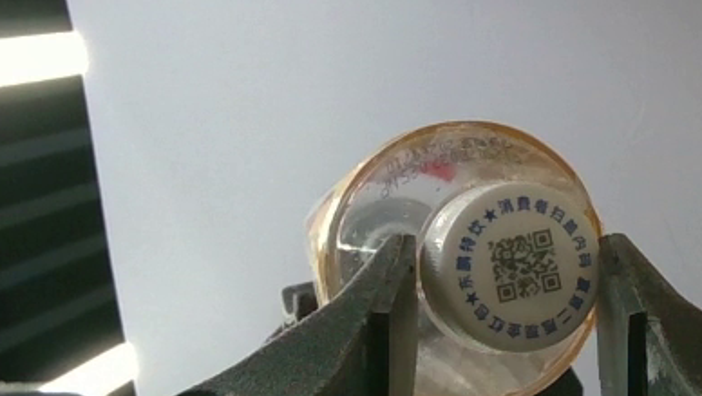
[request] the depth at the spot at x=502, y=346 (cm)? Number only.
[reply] 12.2
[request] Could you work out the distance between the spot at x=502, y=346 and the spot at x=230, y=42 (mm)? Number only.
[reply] 682
